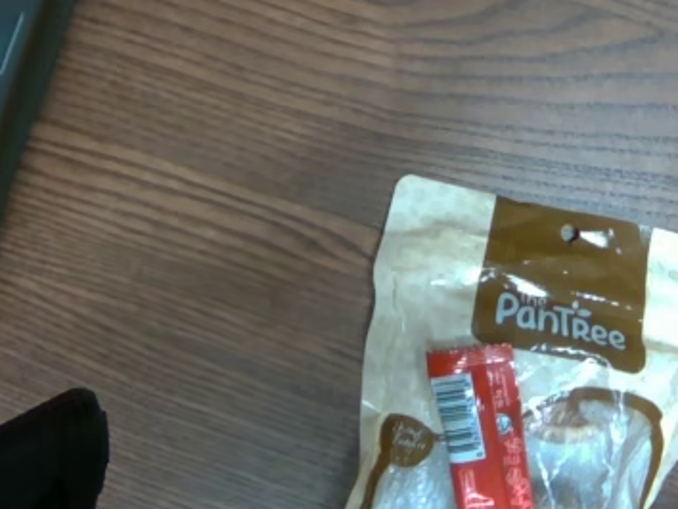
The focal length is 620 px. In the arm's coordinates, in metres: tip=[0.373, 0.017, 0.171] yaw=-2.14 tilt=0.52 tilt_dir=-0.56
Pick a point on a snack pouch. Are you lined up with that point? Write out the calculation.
Snack pouch: at (608, 297)
Spot straight below the gripper: (425, 315)
Offset right in the image ~ 0.075 m
Offset up in the image ~ 0.007 m
Image right, in the arm's axes = (cos(yaw), sin(yaw)) = (cos(-2.14), sin(-2.14)) = (-0.539, -0.842)
Image up, in the arm's axes = (-sin(yaw), cos(yaw)) = (0.842, -0.539)
Move = offset right * image right + offset up * image up = 0.075 * (-0.539, -0.842) + 0.007 * (0.842, -0.539) = (-0.035, -0.067) m
Goal = tip + move = (0.373, 0.017) + (-0.035, -0.067) = (0.338, -0.050) m
Length of the move = sqrt((-0.035)**2 + (-0.067)**2) = 0.076 m
Lined up (within 0.02 m)? 0.076 >= 0.02, so no
